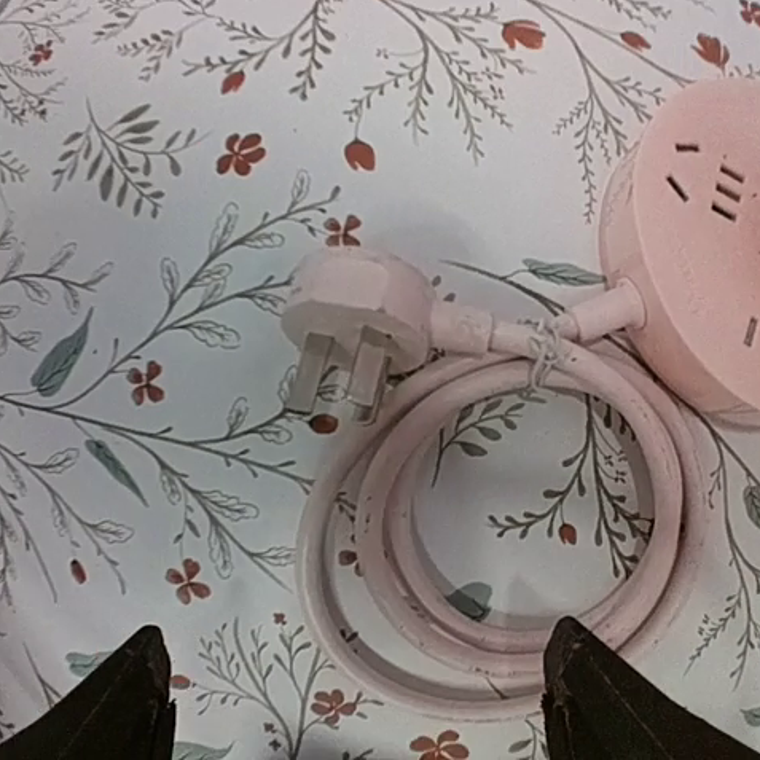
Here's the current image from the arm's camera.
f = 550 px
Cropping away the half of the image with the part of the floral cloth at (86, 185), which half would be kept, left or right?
right

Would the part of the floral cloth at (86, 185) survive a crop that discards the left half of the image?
no

